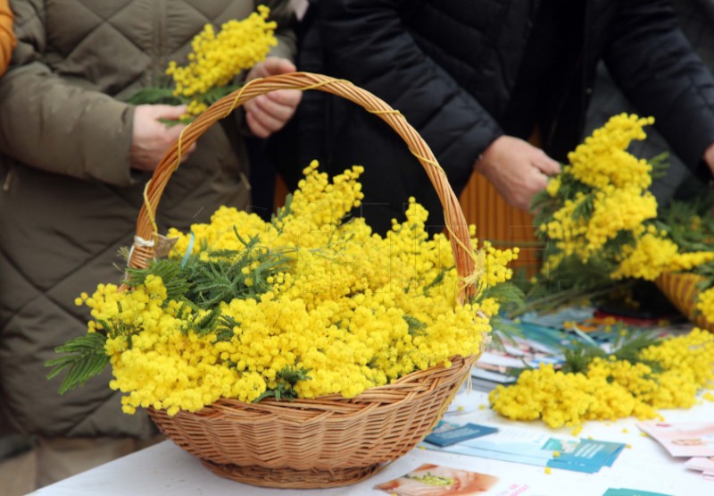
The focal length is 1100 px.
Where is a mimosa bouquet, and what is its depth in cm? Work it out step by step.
Pixel: (285, 306)
Edges: (49, 363), (510, 270)
Span in pixels = sqrt((510 - 49)^2 + (363 - 270)^2) = 470 px
Real span: about 48.7 cm
Distance = focal length * real span / span in pixels = 1100 * 48.7 / 470 = 114.0 cm
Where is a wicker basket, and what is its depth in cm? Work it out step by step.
Pixel: (326, 419)
Edges: (311, 76), (315, 487)
Span in pixels = sqrt((315 - 311)^2 + (487 - 76)^2) = 411 px
Real span: about 42.6 cm
Distance = focal length * real span / span in pixels = 1100 * 42.6 / 411 = 114.0 cm
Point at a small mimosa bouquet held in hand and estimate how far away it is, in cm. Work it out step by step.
Pixel: (213, 64)
Edges: (135, 104), (272, 21)
Span in pixels = sqrt((272 - 135)^2 + (104 - 21)^2) = 160 px
Real span: about 23.0 cm
Distance = focal length * real span / span in pixels = 1100 * 23.0 / 160 = 158.1 cm
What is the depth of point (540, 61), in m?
1.880
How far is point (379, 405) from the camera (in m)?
1.110
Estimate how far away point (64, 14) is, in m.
1.561
